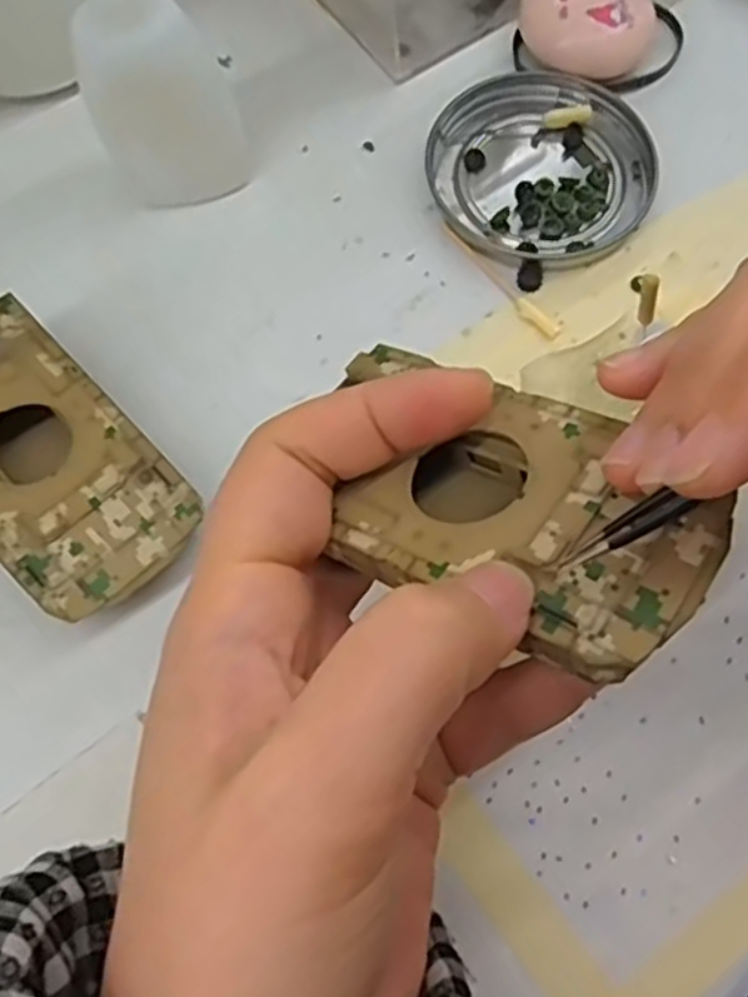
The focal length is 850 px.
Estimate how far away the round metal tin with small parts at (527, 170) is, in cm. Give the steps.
Edge pixels: (424, 167), (659, 167)
Physical size: about 8.3 cm
Size in the image = 659 - 424 = 235 px
Depth = focal length * physical size / size in the image = 850 * 8.3 / 235 = 30.0 cm
